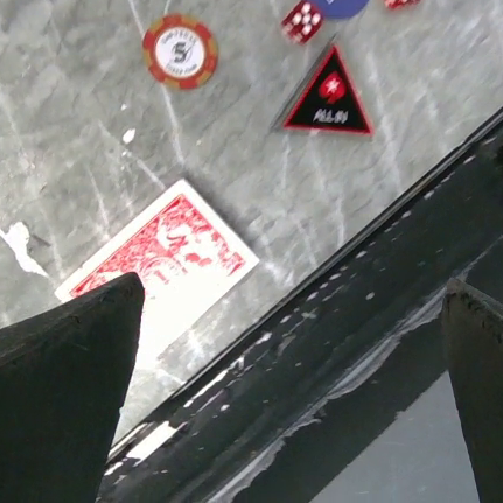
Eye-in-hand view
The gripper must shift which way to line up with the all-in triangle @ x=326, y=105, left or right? The answer is right.
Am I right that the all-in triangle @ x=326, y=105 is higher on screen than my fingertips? Yes.
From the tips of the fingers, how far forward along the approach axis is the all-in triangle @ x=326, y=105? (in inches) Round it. The all-in triangle @ x=326, y=105 is 7 in ahead.
